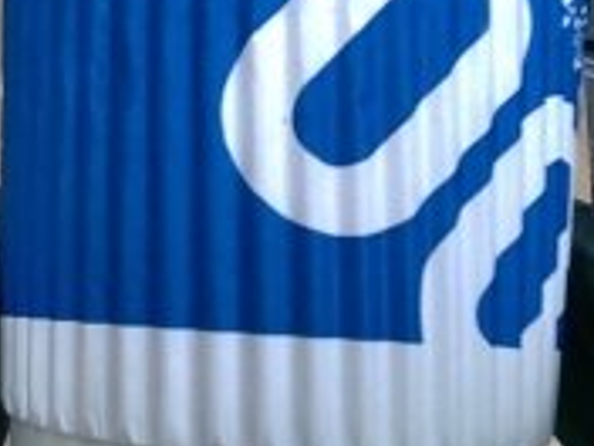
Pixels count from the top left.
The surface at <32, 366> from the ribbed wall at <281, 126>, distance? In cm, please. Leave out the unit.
3.2
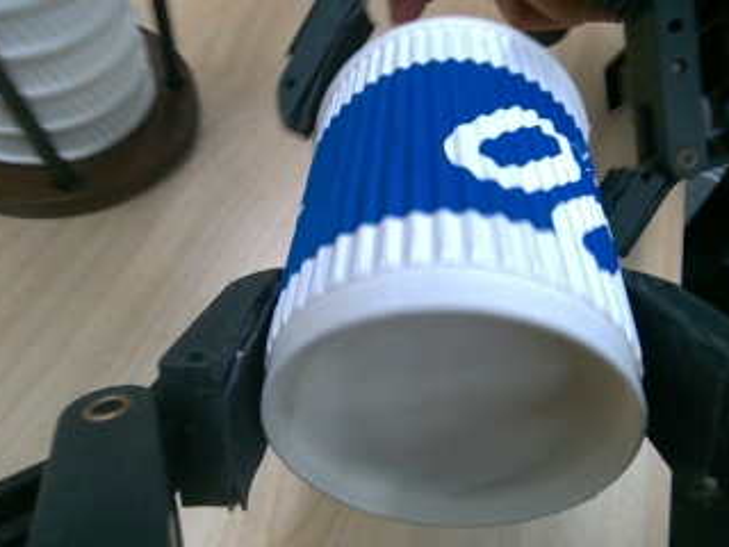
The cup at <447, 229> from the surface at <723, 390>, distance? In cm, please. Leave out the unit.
4.4
